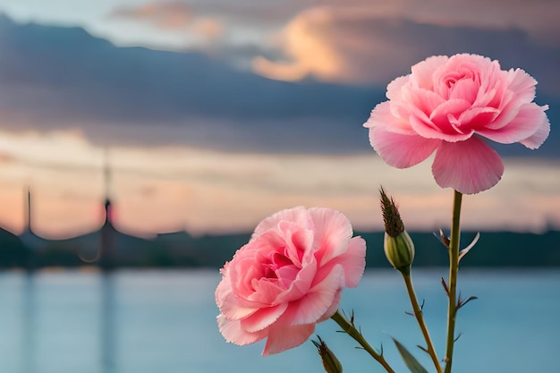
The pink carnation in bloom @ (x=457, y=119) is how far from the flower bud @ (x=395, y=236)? 5.3 cm
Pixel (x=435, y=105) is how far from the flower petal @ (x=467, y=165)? 2.9 cm
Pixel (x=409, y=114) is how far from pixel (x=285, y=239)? 7.3 cm
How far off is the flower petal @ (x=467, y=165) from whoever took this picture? 42.4 cm
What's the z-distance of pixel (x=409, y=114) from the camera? 43.4 cm
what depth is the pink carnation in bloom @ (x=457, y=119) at 43.0 cm
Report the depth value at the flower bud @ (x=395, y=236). 42.7 cm
